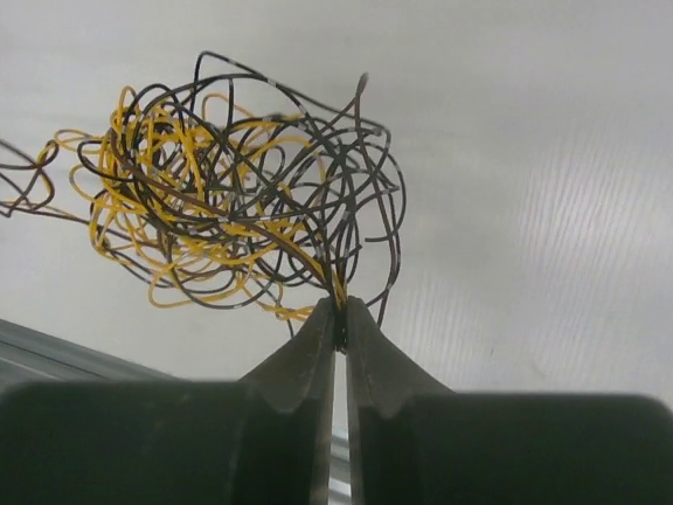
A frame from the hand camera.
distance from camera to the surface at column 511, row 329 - 10.7 in
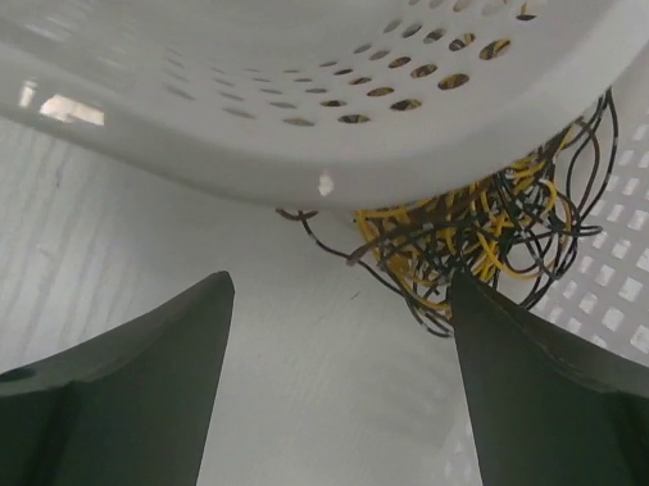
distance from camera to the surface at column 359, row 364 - 8.2 in
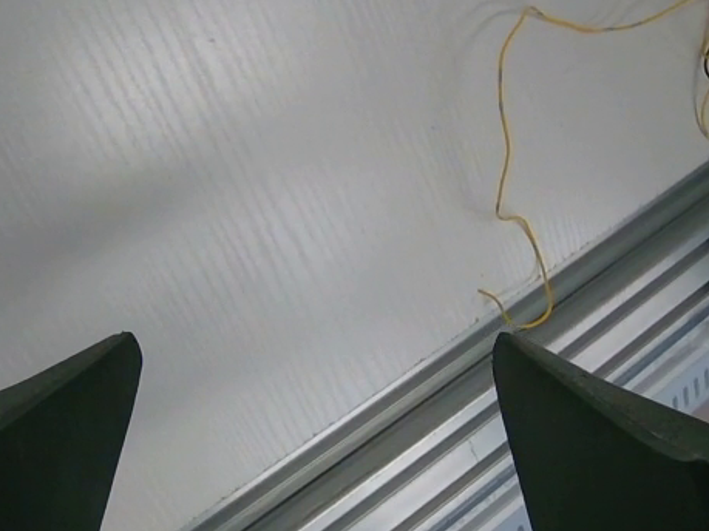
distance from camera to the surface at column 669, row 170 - 14.4 in
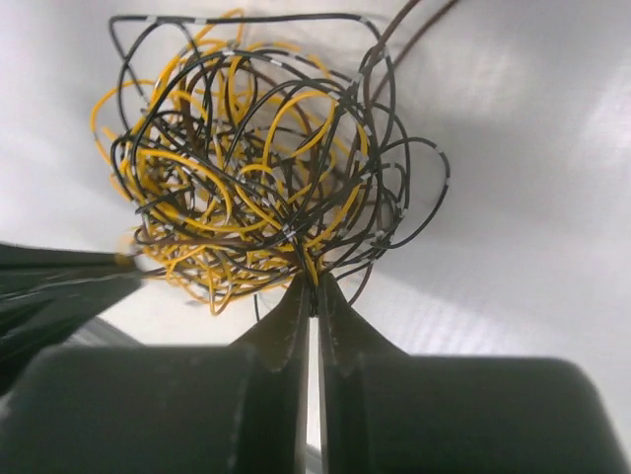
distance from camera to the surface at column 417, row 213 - 5.6 in
